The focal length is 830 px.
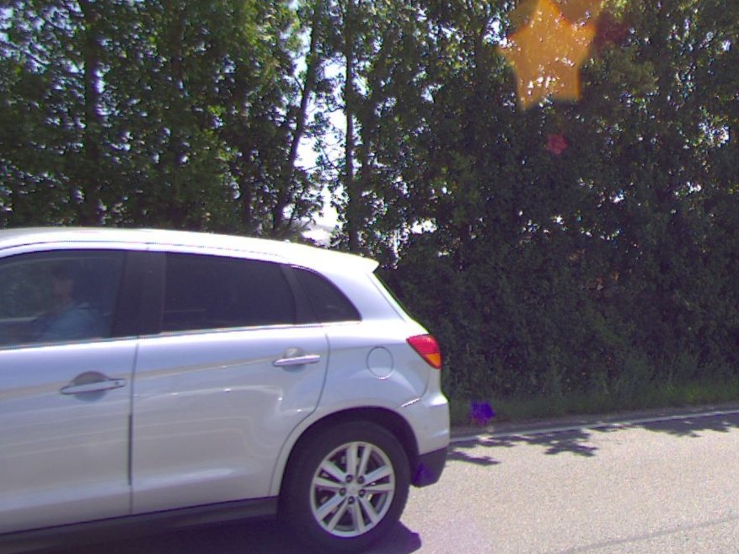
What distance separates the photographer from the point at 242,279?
4183mm

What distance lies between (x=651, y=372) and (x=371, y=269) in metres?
7.72

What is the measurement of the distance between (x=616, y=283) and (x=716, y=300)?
2035 millimetres

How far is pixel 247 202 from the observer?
33.3ft

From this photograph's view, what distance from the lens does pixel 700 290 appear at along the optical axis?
12.2m

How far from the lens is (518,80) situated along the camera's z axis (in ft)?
36.2

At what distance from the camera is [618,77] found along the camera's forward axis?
9725 mm

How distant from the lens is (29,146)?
8.84 m

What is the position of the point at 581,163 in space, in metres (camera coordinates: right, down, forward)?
(2.84, -1.47, 10.81)

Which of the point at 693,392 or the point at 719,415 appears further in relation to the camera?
the point at 693,392

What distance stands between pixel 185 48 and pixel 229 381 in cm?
615

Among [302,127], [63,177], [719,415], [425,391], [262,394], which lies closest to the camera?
[262,394]

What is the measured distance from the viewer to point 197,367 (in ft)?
13.1

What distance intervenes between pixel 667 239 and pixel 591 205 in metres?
1.62

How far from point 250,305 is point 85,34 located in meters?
5.59

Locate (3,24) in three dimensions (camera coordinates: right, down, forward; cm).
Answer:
(-350, -238, 886)

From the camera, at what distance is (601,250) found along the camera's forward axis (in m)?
11.5

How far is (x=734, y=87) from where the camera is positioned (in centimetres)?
1207

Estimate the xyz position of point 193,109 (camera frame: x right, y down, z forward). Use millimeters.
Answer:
(-1960, -1850, 10001)

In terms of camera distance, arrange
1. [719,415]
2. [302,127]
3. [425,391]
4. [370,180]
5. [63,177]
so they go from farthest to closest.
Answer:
1. [370,180]
2. [302,127]
3. [63,177]
4. [719,415]
5. [425,391]

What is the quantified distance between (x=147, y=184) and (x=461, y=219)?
13.9ft

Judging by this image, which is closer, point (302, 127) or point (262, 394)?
point (262, 394)

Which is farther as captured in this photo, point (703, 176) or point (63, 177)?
point (703, 176)
